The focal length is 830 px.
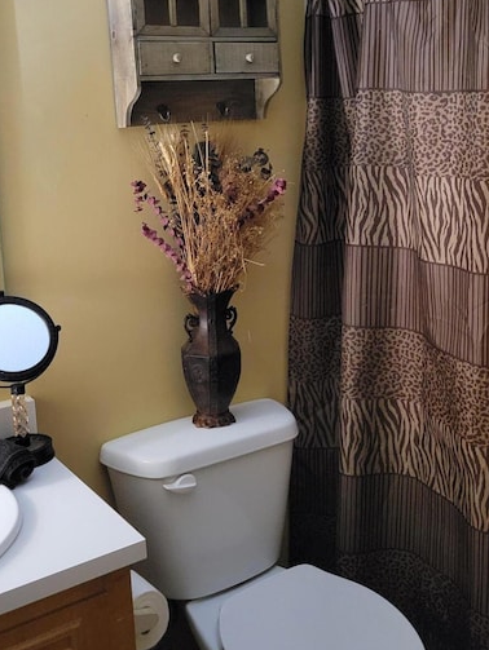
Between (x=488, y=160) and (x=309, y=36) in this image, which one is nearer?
(x=488, y=160)

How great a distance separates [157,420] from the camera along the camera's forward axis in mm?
2034

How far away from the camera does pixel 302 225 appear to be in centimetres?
211

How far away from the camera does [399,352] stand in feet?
6.64

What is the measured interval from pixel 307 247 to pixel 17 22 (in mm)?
877

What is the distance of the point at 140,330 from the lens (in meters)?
1.97

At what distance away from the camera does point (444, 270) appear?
184 cm

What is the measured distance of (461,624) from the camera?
2.03 m

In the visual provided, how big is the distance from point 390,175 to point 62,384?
892mm

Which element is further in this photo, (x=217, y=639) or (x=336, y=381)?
(x=336, y=381)

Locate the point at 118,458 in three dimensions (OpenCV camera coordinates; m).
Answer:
(-0.28, 0.29, 1.89)

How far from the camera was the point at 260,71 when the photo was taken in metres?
1.85

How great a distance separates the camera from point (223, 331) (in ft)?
6.34

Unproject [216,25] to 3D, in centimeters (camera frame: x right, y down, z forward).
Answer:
(-6, -66, 178)

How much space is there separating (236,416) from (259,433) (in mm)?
105

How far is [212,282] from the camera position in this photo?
1864 mm

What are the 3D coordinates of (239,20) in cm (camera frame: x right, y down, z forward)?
(-1, -69, 183)

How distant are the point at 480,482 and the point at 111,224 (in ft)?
3.30

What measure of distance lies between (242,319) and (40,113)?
72 cm

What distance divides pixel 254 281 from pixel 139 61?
25.5 inches
